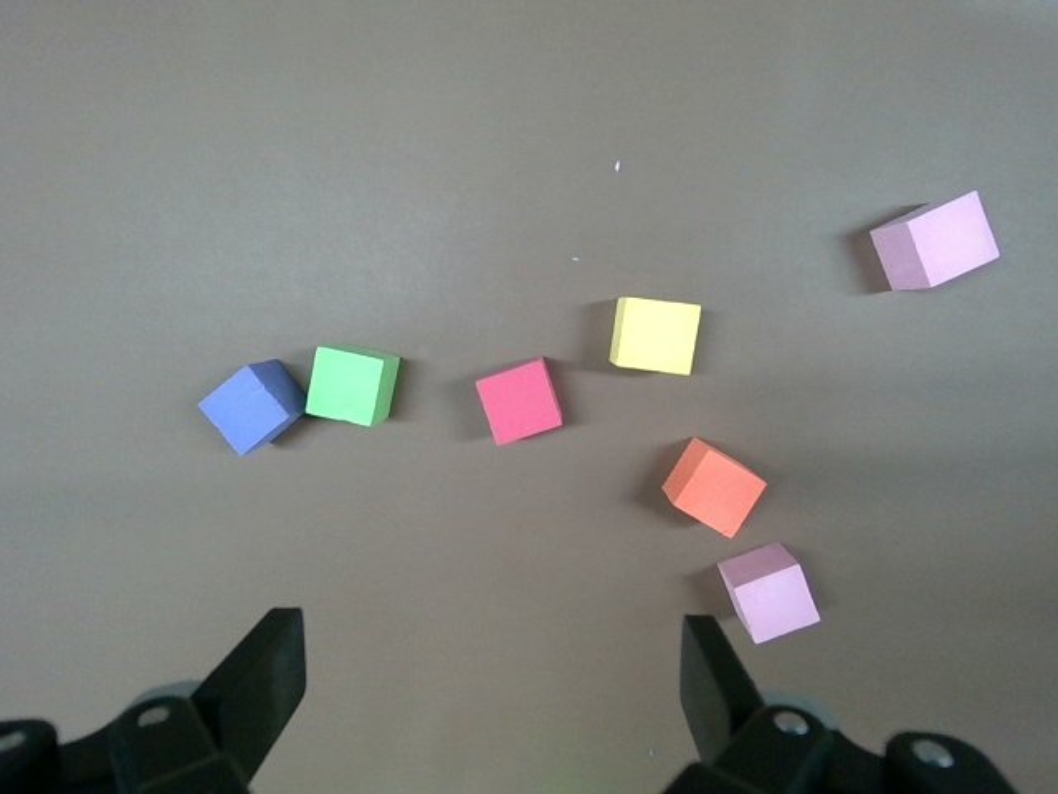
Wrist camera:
Suppose the yellow block at x=655, y=331 and the green block at x=354, y=379 switched positions. On which side of the green block at x=354, y=379 would the yellow block at x=655, y=331 then be, right or left?
=> Left.
If image x increased to the left instead, would the x of the yellow block at x=655, y=331 minus the x of the pale blue-lilac block at x=258, y=401 be positive or negative?
=> Negative.
The arm must reach the pale blue-lilac block at x=258, y=401, starting from the pink block at x=943, y=240; which direction across the image is that, left or right?
=> Left.
Discarding the one that sits lower in the picture, which of the pink block at x=943, y=240 or the orange block at x=711, y=487 is kept?
=> The pink block.
Which way in the image should the green block at x=354, y=379 be dragged so it ends up nearer the orange block at x=711, y=487, right or left?
=> Right.
